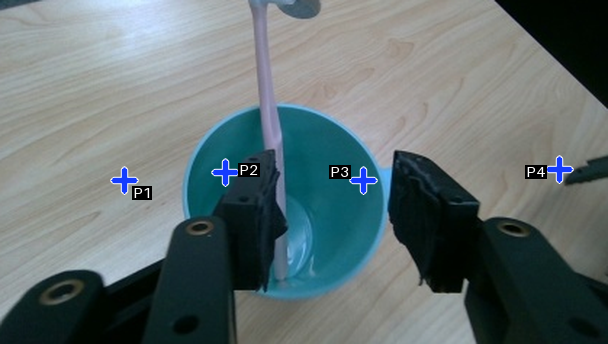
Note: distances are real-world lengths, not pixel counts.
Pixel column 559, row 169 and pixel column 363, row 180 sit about 28.4 cm from each other.
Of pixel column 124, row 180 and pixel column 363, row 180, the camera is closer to pixel column 363, row 180.
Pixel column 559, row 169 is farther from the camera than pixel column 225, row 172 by 15.7 cm.
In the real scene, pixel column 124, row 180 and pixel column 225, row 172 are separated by 9.9 cm, point to point.
